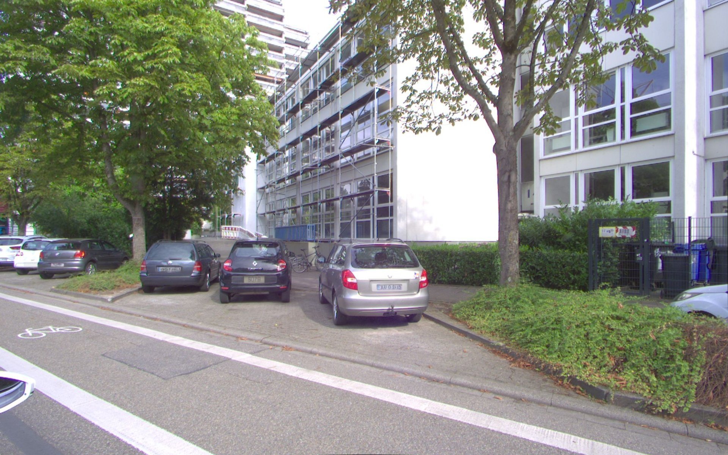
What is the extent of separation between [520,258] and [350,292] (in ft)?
10.8

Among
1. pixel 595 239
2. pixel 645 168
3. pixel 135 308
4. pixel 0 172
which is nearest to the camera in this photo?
pixel 135 308

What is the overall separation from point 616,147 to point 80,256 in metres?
20.8

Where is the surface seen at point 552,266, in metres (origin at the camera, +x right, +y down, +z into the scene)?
(5.08, 0.84, 10.08)

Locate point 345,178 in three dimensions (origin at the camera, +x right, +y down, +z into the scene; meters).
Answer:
(-0.99, -2.76, 19.23)

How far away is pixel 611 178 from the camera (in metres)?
17.8

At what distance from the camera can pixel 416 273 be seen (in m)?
6.24

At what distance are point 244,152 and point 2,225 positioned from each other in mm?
18150

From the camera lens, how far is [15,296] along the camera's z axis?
992cm

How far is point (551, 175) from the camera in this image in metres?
17.1

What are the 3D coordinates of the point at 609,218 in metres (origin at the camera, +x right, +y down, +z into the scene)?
(7.00, -0.43, 10.65)

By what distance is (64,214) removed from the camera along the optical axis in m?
26.9

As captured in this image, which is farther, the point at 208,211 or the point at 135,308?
the point at 208,211

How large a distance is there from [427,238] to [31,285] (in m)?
14.0

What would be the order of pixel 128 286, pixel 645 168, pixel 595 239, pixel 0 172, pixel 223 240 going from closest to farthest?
pixel 595 239 → pixel 128 286 → pixel 645 168 → pixel 0 172 → pixel 223 240

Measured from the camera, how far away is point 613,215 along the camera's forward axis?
1105 cm

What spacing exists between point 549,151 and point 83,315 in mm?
18441

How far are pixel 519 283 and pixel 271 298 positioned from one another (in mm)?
6182

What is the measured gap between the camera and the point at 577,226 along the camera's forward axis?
10727mm

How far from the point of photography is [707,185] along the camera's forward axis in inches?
536

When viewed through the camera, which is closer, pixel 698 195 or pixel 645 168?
pixel 698 195

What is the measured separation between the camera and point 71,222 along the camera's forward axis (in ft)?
91.0

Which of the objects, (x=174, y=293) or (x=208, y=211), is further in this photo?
(x=208, y=211)
